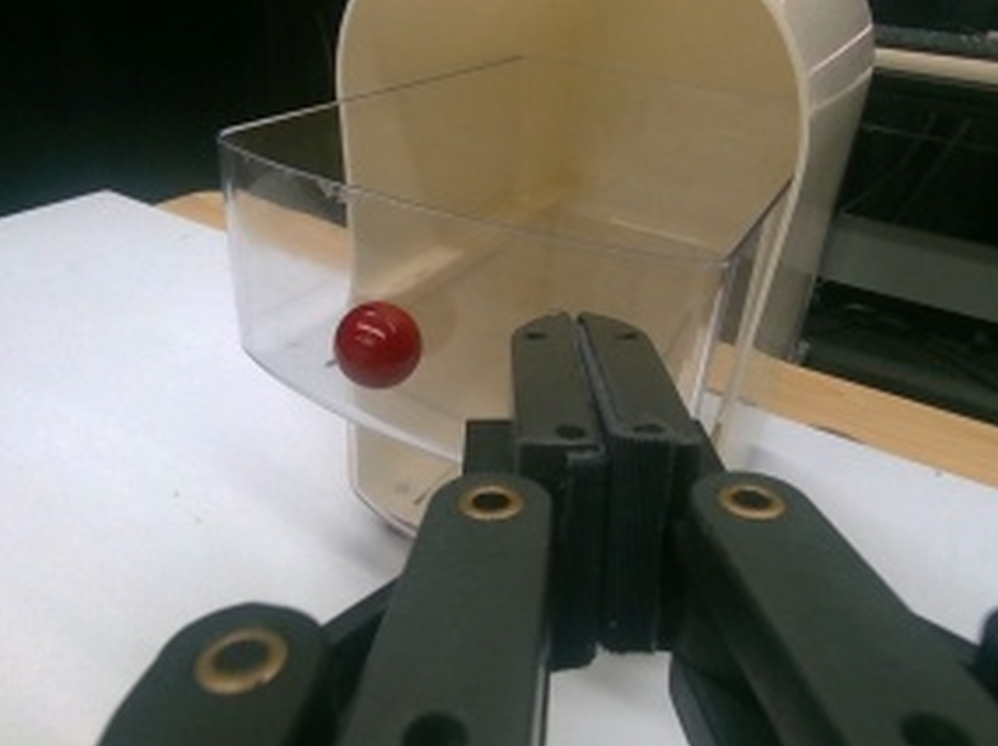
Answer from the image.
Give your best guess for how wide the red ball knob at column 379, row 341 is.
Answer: 1.7 centimetres.
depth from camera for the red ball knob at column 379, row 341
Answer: 14.7 centimetres.
